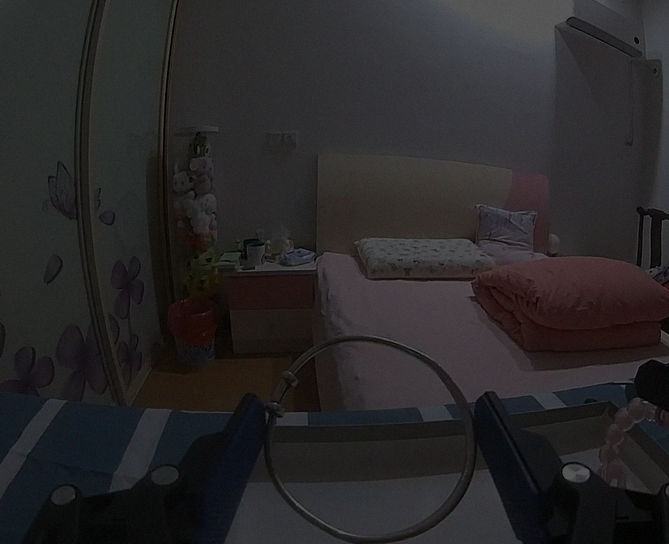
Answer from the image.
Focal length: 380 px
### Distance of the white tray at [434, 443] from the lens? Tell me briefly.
Around 0.8 ft.

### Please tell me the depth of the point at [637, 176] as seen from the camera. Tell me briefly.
About 7.4 ft.

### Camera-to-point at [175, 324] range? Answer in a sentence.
I'd say 5.7 ft.

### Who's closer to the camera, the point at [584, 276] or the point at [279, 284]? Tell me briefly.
The point at [584, 276], by the look of it.

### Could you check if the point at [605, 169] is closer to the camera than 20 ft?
yes

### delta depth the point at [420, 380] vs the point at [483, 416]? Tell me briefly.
2.8 ft behind.

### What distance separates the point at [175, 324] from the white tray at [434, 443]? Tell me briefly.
5.7 ft

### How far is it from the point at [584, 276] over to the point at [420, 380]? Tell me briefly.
Around 2.3 ft, point to point.

